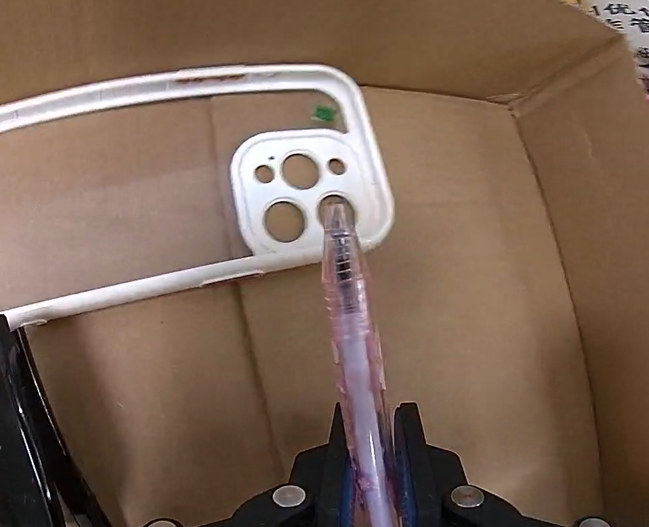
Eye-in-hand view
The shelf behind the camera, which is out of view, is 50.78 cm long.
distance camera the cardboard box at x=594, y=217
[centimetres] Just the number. 17.4
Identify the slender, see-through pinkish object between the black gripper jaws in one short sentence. It is a pen with a clear, pinkish barrel.
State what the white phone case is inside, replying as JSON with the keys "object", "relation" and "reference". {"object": "white phone case", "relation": "in", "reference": "cardboard box"}
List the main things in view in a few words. Cardboard box, white phone case, pinkish pen, black gripper jaws, glossy black object
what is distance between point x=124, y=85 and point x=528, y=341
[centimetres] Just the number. 19.6
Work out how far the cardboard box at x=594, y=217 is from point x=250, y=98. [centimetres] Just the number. 16.6
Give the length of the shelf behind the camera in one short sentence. The shelf behind the camera is 50.78 cm long.
